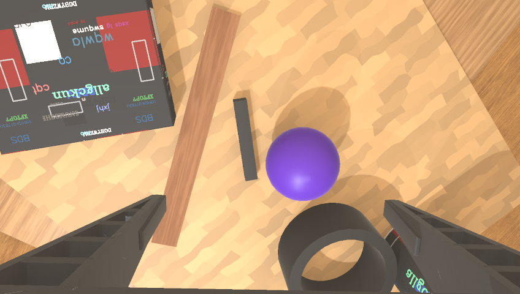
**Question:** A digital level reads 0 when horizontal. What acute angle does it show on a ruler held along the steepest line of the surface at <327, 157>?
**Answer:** 39°

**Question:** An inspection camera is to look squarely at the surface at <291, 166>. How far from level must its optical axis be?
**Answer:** 54°

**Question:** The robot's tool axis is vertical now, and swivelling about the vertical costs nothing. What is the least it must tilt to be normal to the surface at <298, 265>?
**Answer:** 1°

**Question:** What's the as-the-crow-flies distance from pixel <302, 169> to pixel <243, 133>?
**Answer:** 6 cm

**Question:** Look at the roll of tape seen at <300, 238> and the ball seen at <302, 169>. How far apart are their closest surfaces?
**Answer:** 3 cm

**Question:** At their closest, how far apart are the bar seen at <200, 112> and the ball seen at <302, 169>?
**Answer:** 5 cm

